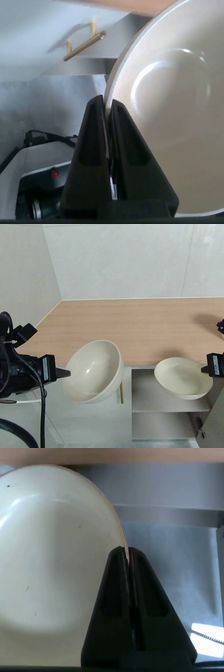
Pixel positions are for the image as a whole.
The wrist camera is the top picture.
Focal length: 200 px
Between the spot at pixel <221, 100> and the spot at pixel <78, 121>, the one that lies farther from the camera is the spot at pixel <78, 121>.
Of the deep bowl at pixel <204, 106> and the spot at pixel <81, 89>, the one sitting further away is the spot at pixel <81, 89>.
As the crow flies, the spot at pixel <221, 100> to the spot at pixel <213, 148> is four centimetres.
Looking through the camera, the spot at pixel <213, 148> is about nineteen centimetres away.
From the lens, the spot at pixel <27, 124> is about eighty-nine centimetres away.
